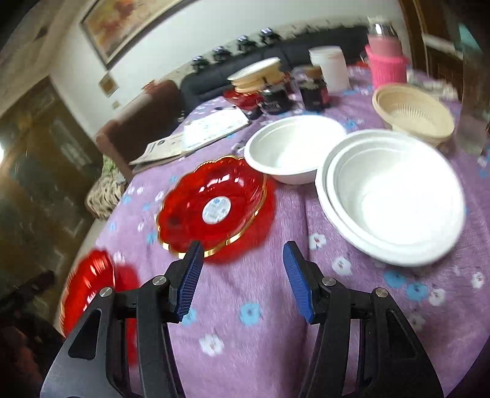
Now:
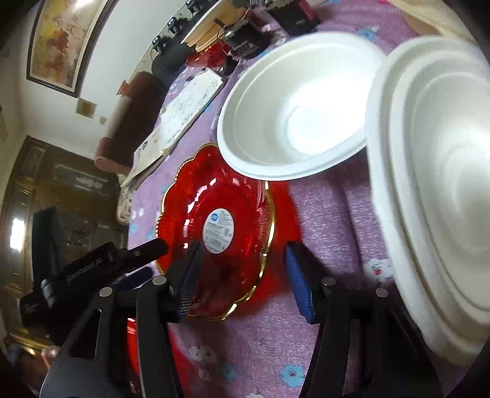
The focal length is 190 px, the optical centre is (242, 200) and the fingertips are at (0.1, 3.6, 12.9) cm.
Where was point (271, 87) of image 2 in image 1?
[283, 138]
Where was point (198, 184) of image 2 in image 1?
[211, 178]
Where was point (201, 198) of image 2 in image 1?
[209, 188]
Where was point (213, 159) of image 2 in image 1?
[230, 165]
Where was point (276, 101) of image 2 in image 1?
[282, 146]
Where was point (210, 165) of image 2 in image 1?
[227, 168]
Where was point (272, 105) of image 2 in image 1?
[279, 148]
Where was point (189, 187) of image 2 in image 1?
[202, 178]
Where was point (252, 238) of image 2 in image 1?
[240, 217]
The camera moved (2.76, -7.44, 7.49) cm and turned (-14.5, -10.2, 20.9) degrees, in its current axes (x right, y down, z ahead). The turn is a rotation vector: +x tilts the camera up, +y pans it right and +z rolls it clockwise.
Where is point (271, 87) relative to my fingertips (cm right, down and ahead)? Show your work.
In image 1: (283, 138)
Lens distortion: too large to triangulate
Estimated depth ≈ 14.1 cm
Right of the camera ≈ 2.5 cm
Down from the camera ≈ -9.7 cm
Offset = (right, down, depth) - fingertips = (2.5, -9.7, 14.1) - (0.1, 3.6, 12.9) = (2.4, -13.3, 1.2) cm
Is that point where the fingertips would close? no
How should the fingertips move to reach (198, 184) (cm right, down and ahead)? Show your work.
In image 1: (211, 178)
Lens distortion: small
Without the rotation = (211, 178) rotated by (14.5, 10.2, -20.9) degrees = (229, 136)
Shift in y = 136 - 184 = -48 px
Pixels from centre = 136 - 200 = -64 px
Depth = (focal length × move down - pixels from centre × move ahead) / shift = (190 × (-7.44) - (-64) × 7.49) / (-48) = (-1413.6 - (-479.36)) / (-48) = -934.24 / (-48) = 19.5 cm
Right of the camera = (x - centre x) × depth / focal length = (198 - 242) × 19.5 / 190 = -4.5 cm
Down from the camera = (y - centre y) × depth / focal length = (184 - 200) × 19.5 / 190 = -1.6 cm
Offset = (right, down, depth) - fingertips = (-4.5, -1.6, 19.5) - (0.1, 3.6, 12.9) = (-4.6, -5.2, 6.6) cm
Is that point where the fingertips would close? no
